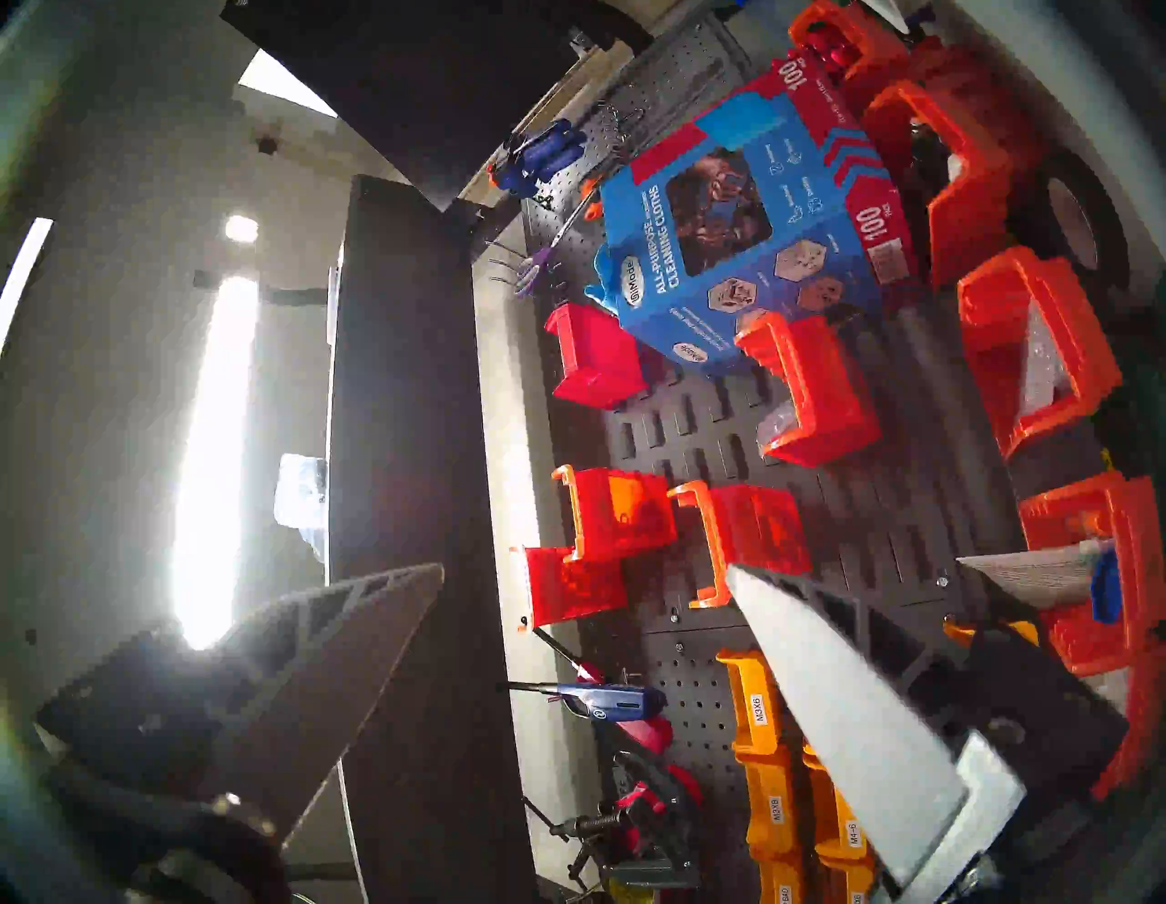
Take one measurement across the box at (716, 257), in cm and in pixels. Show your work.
True size ≈ 23.4 cm
Edges: (620, 320), (876, 154)
Size in the image = sqrt((876 - 620)^2 + (320 - 154)^2) = 305 px
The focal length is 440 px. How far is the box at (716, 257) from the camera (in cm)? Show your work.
Depth = focal length * true size / size in the image = 440 * 23.4 / 305 = 33.8 cm
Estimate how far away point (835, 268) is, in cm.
33.5
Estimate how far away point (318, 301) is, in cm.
118.7
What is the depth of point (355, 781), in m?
0.524
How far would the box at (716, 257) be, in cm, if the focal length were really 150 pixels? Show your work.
Depth = focal length * true size / size in the image = 150 * 23.4 / 305 = 11.5 cm
